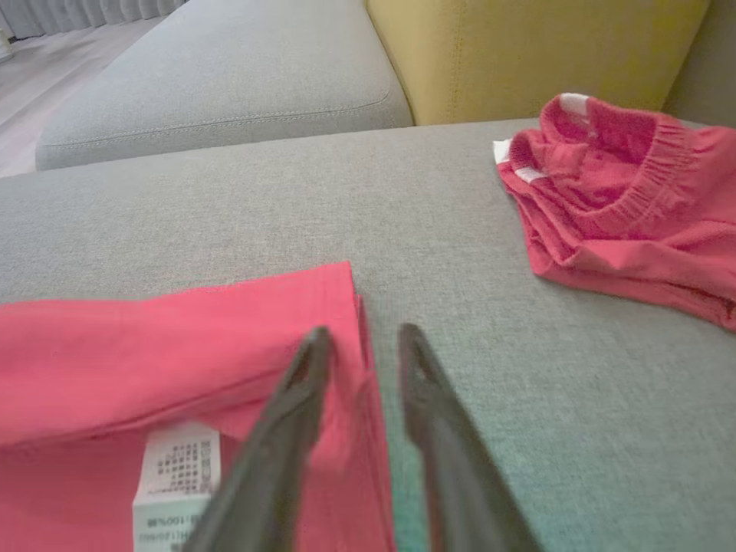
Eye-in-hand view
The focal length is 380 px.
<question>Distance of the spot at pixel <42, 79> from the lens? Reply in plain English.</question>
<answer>The depth is 2076 mm.</answer>
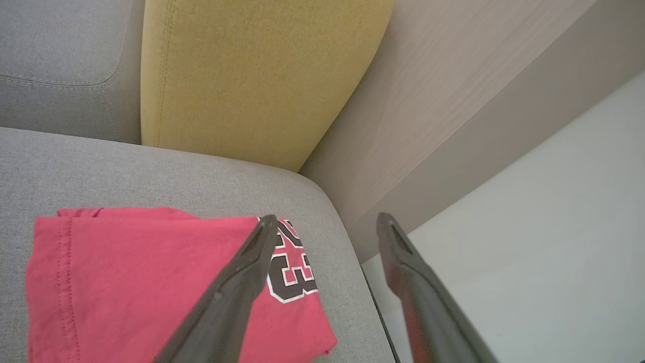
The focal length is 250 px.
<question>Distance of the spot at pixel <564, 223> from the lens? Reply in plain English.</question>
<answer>The depth is 411 mm.</answer>
